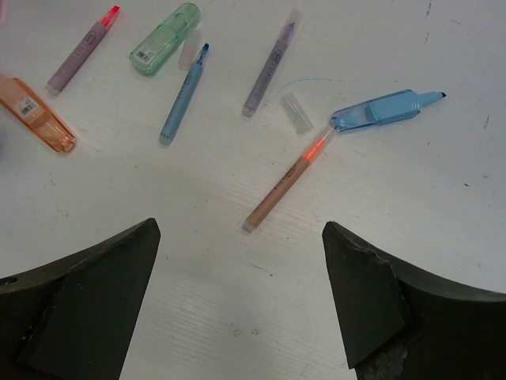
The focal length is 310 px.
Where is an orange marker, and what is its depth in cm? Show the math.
Location: (271, 199)
Opposite edges: (245, 230), (333, 128)
Span in the image = sqrt((333 - 245)**2 + (230 - 128)**2) = 135 px
Real span ~ 12.5 cm
Distance from the camera = focal length * real span / span in the image = 310 * 12.5 / 135 = 28.7 cm
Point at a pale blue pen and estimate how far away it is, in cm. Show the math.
Location: (176, 114)
Opposite edges: (163, 143), (208, 45)
Span in the image = sqrt((208 - 163)**2 + (143 - 45)**2) = 108 px
Real span ~ 10.5 cm
Distance from the camera = focal length * real span / span in the image = 310 * 10.5 / 108 = 30.1 cm
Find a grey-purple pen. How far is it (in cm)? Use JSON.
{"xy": [288, 31], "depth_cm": 30.5}
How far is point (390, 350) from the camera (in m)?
0.080
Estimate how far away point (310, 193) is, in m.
0.280
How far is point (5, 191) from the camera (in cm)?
26.9
